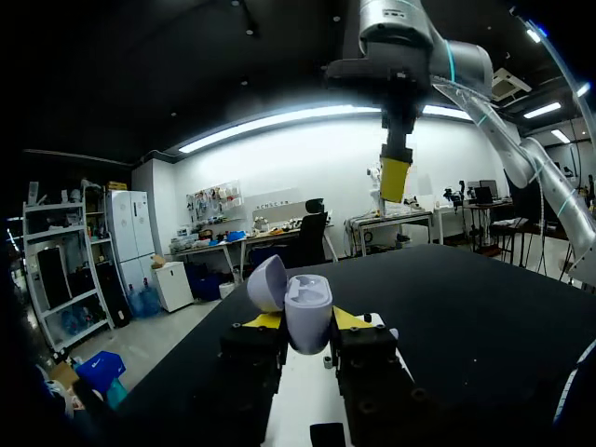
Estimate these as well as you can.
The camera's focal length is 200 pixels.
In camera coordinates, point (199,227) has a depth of 3.17 m.
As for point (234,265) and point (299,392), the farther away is point (234,265).
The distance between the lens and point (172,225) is 3.00 m.
